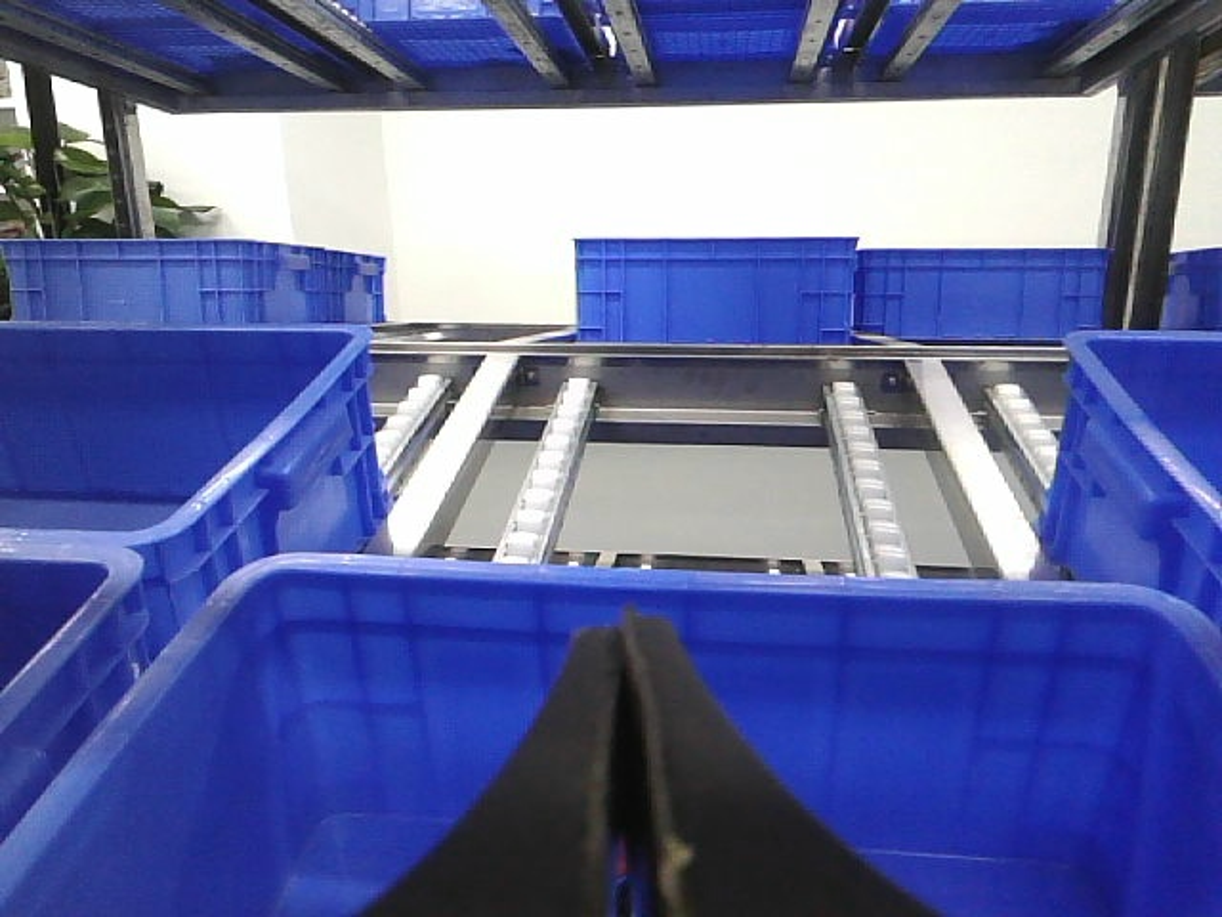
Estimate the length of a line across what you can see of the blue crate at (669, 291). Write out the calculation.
Actual size ≈ 41.9 cm
Edge pixels: (577, 291), (850, 291)
Size in pixels = 850 - 577 = 273 px
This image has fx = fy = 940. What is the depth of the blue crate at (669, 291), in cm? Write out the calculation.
Distance from the camera = focal length · actual size / size in pixels = 940 · 41.9 / 273 = 144.3 cm
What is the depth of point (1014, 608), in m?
0.413
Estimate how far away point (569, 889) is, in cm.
6.4
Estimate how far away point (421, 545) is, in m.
0.759
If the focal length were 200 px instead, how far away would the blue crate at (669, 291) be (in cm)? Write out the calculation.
Distance from the camera = focal length · actual size / size in pixels = 200 · 41.9 / 273 = 30.7 cm
